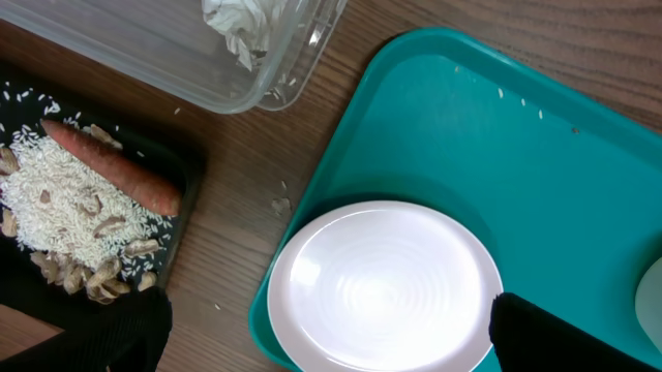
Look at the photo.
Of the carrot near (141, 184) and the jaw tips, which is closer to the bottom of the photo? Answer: The jaw tips
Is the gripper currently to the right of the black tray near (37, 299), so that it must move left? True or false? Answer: True
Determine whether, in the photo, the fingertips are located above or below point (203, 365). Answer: Above
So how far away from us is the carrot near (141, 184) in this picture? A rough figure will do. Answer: 25 cm
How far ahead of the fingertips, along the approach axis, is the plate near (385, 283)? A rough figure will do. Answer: 15 cm
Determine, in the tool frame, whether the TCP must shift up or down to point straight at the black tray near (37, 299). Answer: Down
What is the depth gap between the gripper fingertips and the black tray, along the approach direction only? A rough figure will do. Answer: 15 cm
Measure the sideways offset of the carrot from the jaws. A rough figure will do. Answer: Left: 14 cm
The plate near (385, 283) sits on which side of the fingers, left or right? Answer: Right
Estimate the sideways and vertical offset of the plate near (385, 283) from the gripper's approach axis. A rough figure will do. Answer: Right: 5 cm, then down: 13 cm
